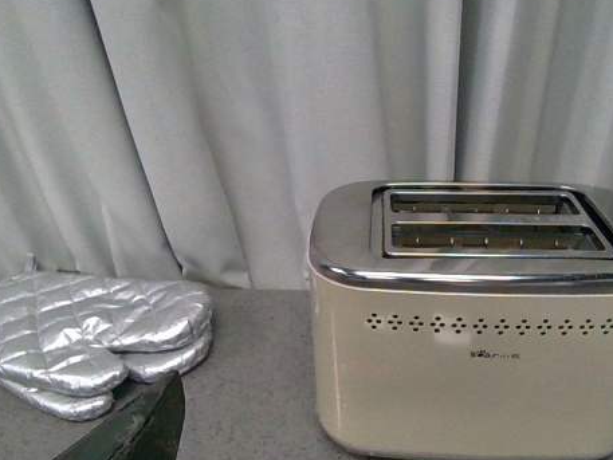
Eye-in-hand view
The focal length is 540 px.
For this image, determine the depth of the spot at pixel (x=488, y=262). About 31.8 centimeters
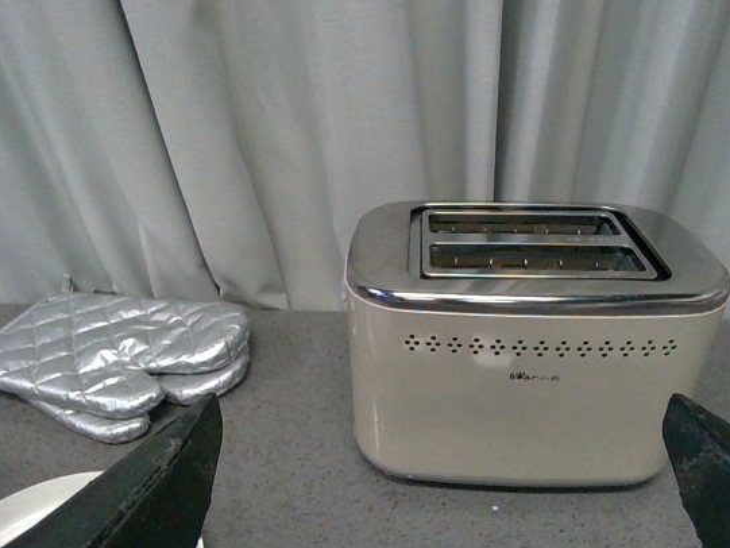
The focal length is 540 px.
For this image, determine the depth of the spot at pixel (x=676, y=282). About 31.9 centimeters
